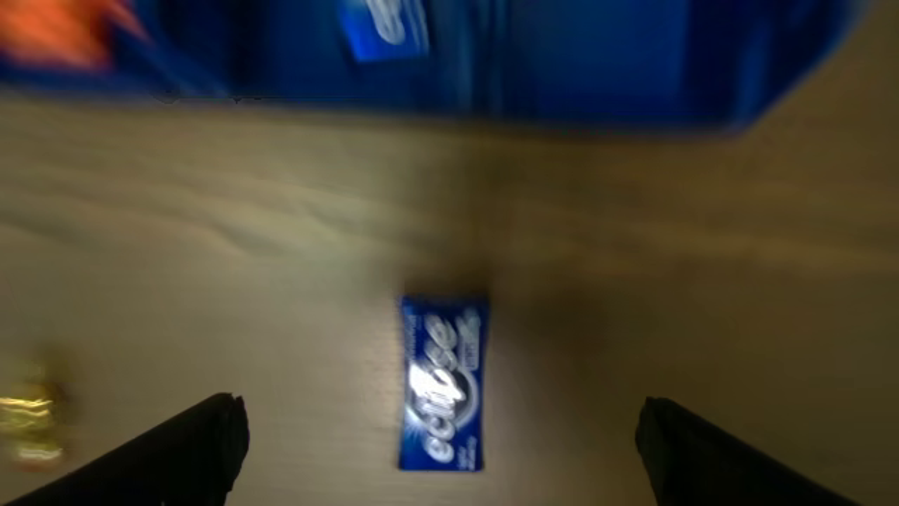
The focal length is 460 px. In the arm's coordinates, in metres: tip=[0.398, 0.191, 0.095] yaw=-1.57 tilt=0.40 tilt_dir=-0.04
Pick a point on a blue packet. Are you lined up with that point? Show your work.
Blue packet: pixel (444, 323)
Where the gripper would land: (446, 317)
Gap right in the image ≈ -0.001 m
Gap up in the image ≈ -0.002 m
Image right, in the arm's axes = (cos(yaw), sin(yaw)) = (cos(-1.57), sin(-1.57)) = (0.001, -1.000)
Image up, in the arm's axes = (-sin(yaw), cos(yaw)) = (1.000, 0.001)
Move = gap right * image right + gap up * image up = -0.001 * (0.001, -1.000) + (-0.002) * (1.000, 0.001) = (-0.002, 0.001) m
Goal = tip + move = (0.398, 0.191) + (-0.002, 0.001) = (0.396, 0.192) m
Length of the move = sqrt((-0.002)^2 + 0.001^2) = 0.002 m
Lined up (within 0.02 m)? 0.002 < 0.02, so yes
